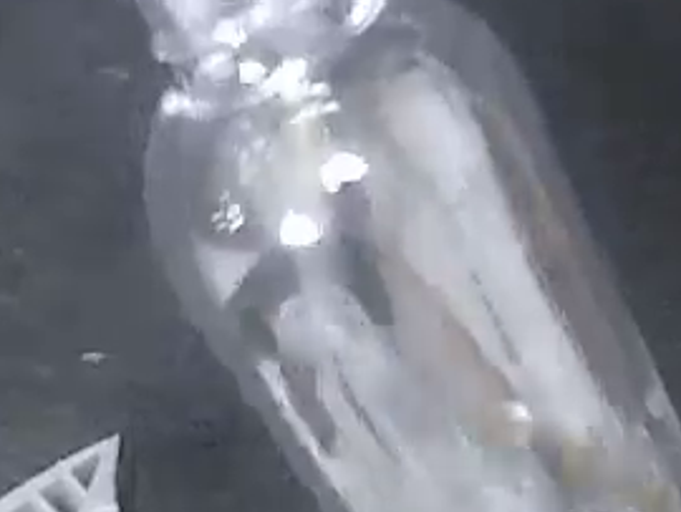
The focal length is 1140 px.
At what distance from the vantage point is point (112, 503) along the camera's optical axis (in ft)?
0.39

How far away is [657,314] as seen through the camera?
15.8cm

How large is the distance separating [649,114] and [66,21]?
2.80 inches

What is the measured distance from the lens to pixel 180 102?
0.13m

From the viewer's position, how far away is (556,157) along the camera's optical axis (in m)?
0.15

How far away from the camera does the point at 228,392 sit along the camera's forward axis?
15.8 cm

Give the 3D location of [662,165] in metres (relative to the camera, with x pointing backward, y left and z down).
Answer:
(-0.148, -0.040, -0.011)

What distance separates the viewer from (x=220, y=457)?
0.16 metres

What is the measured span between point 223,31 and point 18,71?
27 mm

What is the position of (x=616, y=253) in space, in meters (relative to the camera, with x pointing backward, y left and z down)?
(-0.153, -0.036, 0.000)

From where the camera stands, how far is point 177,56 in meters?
0.13

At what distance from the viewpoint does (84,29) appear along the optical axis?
0.13 meters

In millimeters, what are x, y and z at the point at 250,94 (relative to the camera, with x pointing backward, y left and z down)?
(-126, 10, -18)

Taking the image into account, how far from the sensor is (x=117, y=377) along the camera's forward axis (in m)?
0.15
